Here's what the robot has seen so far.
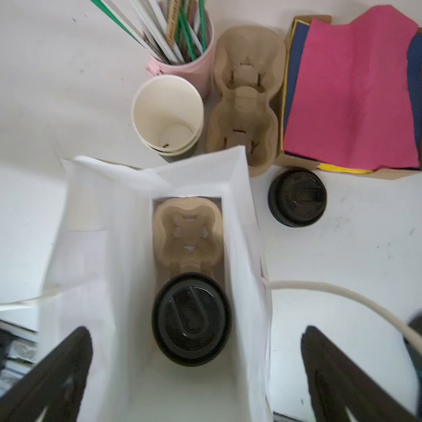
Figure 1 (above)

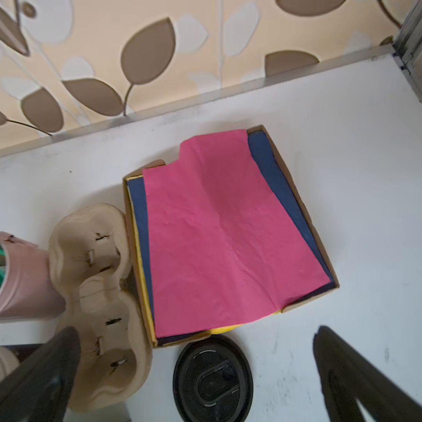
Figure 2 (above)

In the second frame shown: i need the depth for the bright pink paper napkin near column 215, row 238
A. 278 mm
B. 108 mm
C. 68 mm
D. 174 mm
A.
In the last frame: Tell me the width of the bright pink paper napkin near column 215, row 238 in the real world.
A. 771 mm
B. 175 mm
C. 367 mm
B.
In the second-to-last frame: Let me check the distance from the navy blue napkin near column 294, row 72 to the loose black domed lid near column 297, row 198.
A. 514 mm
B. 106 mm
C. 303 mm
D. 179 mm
D.
